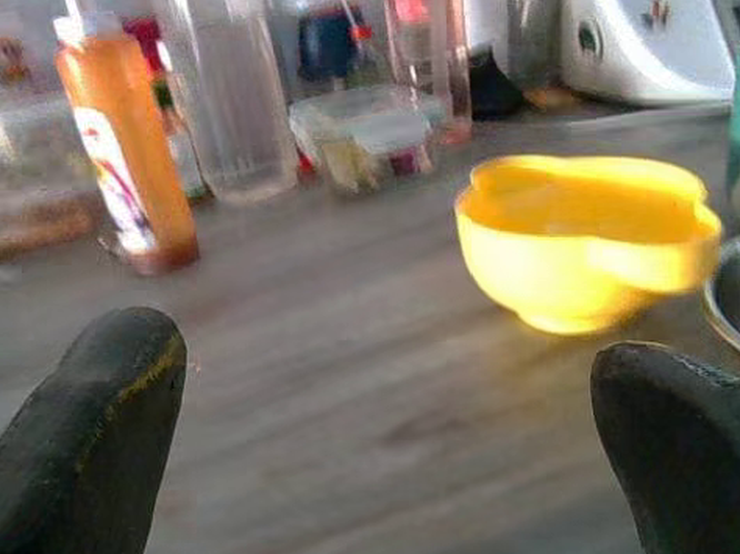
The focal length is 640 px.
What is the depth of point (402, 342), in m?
0.308
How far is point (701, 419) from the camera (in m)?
0.074
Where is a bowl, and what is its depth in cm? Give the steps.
Pixel: (576, 241)
Endpoints: (461, 245), (718, 245)
Apparent span = 718 - 461 = 257 px
Physical span ≈ 10.8 cm
Depth = focal length × physical span / apparent span = 640 × 10.8 / 257 = 26.9 cm
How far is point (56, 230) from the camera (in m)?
0.541
